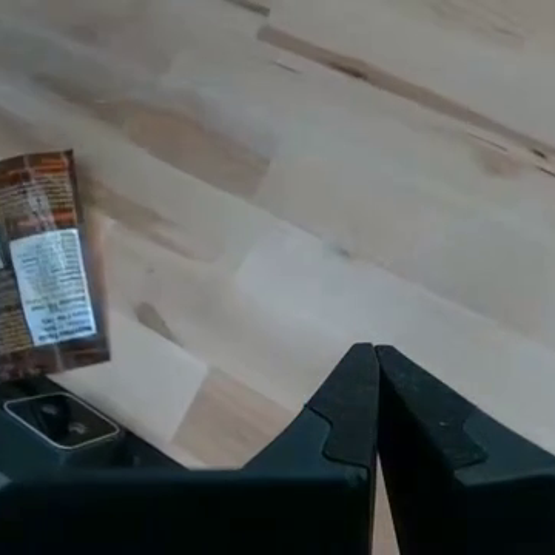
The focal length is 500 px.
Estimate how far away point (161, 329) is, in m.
0.276
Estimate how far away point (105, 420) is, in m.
0.262
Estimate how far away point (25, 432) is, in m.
0.221
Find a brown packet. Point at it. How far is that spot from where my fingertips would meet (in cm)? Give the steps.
Where the fingertips would meet: at (375, 365), depth ≈ 10.9 cm
Brown packet: at (39, 287), depth ≈ 28.1 cm
Ahead = object depth - fingertip depth = 28.1 - 10.9 = 17.2 cm
Right of the fingertips ≈ -17.4 cm
Down from the fingertips ≈ -1.5 cm
Straight-line distance = √(ahead² + right² + down²) = √(17.2² + (-17.4)² + (-1.5)²) = 24.5 cm
